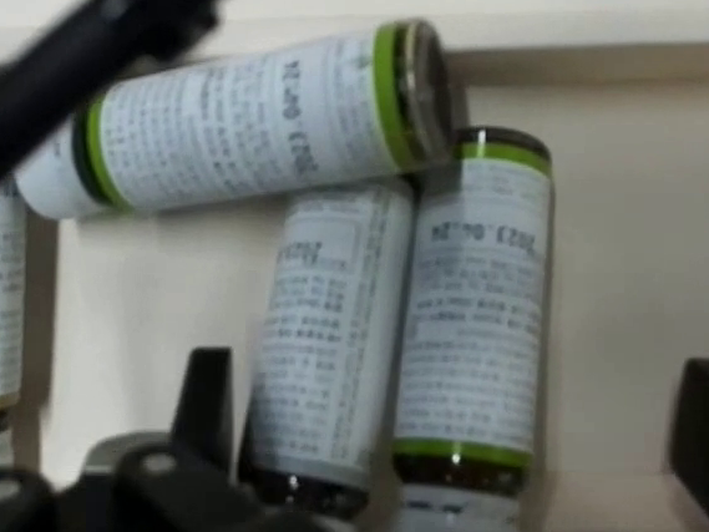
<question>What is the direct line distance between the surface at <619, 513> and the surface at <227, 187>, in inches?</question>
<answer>Approximately 4.2 inches.</answer>
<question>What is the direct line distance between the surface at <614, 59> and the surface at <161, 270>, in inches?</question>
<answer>Approximately 3.8 inches.</answer>
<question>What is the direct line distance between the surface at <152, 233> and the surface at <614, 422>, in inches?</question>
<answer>Approximately 4.1 inches.</answer>
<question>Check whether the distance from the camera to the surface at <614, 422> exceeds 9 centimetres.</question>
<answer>yes</answer>
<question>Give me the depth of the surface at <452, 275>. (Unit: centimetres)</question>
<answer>It's roughly 16.6 centimetres from the lens.</answer>
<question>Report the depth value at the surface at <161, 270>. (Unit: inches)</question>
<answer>It's roughly 7.4 inches from the lens.</answer>
